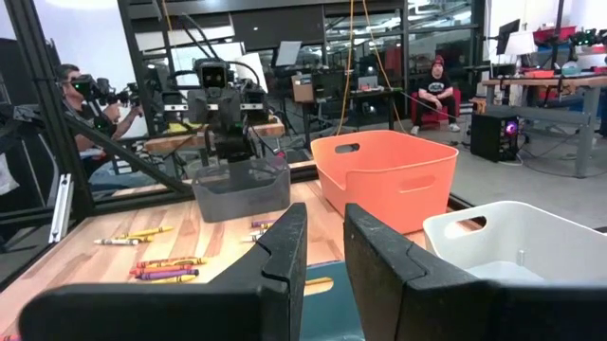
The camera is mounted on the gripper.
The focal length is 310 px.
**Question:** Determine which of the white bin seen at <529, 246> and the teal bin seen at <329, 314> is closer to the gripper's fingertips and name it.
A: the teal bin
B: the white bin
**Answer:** A

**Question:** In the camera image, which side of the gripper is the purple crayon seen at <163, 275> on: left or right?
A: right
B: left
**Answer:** B

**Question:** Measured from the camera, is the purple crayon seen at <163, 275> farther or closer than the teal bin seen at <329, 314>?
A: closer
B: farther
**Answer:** B

